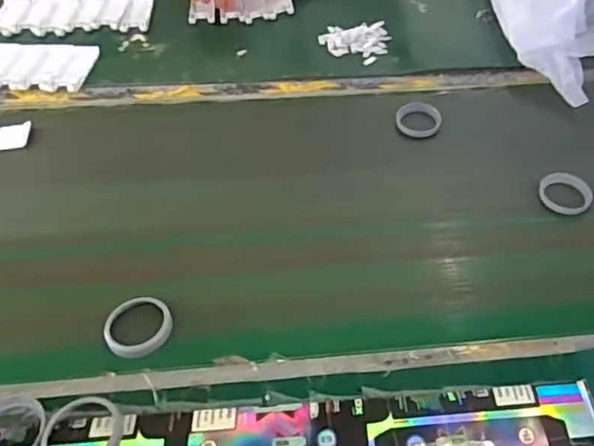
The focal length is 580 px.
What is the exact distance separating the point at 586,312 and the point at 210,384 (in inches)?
14.84

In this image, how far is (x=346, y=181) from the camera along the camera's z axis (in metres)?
0.751

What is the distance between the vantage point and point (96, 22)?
94.1 centimetres

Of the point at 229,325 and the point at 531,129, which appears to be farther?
the point at 531,129

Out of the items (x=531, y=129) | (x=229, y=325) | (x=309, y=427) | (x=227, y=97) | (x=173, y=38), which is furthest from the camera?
(x=173, y=38)

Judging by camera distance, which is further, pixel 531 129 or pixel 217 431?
pixel 531 129

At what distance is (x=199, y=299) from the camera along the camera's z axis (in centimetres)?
60.1

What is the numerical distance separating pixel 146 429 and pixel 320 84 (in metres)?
0.502

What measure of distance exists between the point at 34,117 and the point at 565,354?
0.698m

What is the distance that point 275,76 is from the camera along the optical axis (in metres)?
0.835

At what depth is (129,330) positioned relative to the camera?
0.585m

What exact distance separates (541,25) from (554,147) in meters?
0.199

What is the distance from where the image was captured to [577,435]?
478mm

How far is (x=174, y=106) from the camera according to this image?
811 mm

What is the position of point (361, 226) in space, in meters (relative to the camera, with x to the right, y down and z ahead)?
(0.082, 0.004, 0.729)

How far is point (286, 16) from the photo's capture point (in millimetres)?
931

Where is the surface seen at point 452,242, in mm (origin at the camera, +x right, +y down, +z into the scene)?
(185, 24, 677)

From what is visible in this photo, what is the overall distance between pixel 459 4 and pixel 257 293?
665 millimetres

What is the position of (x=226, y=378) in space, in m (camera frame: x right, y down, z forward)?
(-0.060, 0.135, 0.538)

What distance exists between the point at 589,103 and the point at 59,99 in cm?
72.0

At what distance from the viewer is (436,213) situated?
0.701 metres

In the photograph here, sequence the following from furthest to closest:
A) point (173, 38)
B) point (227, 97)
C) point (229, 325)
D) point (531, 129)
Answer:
point (173, 38), point (227, 97), point (531, 129), point (229, 325)

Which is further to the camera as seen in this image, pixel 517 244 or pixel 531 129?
pixel 531 129
